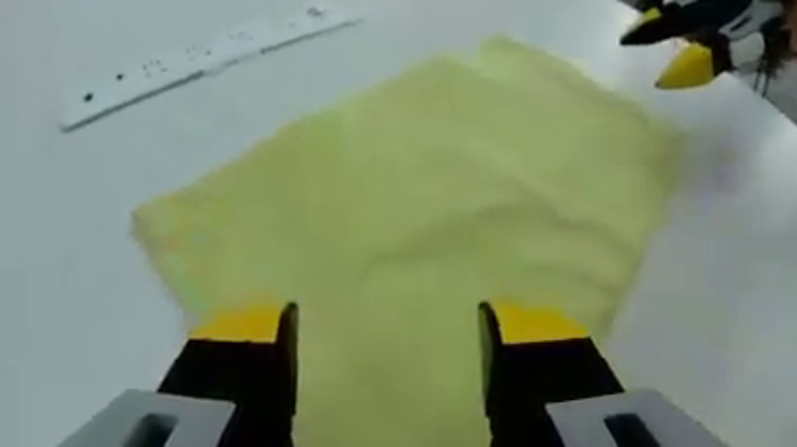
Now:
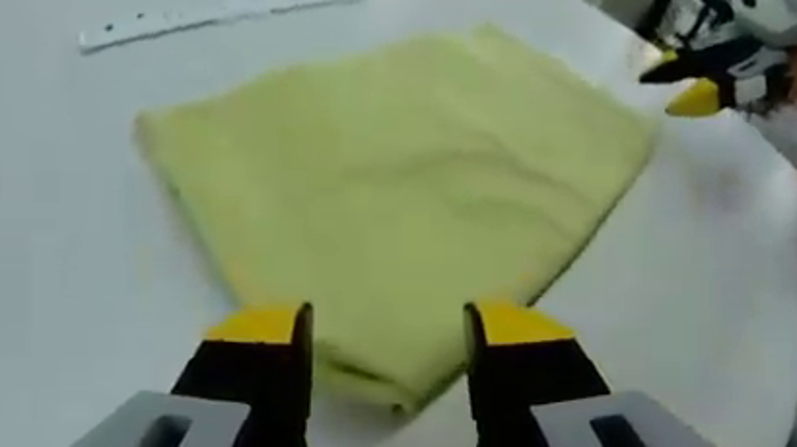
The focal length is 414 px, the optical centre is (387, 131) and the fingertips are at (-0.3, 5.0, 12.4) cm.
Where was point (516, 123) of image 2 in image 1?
[544, 159]
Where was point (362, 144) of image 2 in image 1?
[381, 216]
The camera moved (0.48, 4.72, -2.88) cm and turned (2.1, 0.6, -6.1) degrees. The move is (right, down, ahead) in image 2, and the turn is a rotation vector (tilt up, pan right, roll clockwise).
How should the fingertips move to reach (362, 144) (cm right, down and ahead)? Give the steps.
In image 1: (381, 216)
Lens distortion: small
Without the rotation = (381, 216) rotated by (-2.1, -0.6, 6.1) degrees = (367, 231)
Shift in y = 231 - 144 = 87 px
Pixels from centre = 231 - 131 = 100 px
Depth = (focal length * move down - pixels from centre * move ahead) / shift = (414 * 4.72 - 100 * (-2.88)) / 87 = (1954.08 - (-288)) / 87 = 2242.08 / 87 = 25.8 cm
Right of the camera = (x - centre x) * depth / focal length = (362 - 387) * 25.8 / 414 = -1.6 cm
Down from the camera = (y - centre y) * depth / focal length = (144 - 131) * 25.8 / 414 = 0.8 cm
Offset = (right, down, depth) - fingertips = (-1.6, 0.8, 25.8) - (-0.3, 5.0, 12.4) = (-1.3, -4.2, 13.4) cm
Is that point where the fingertips would close? no
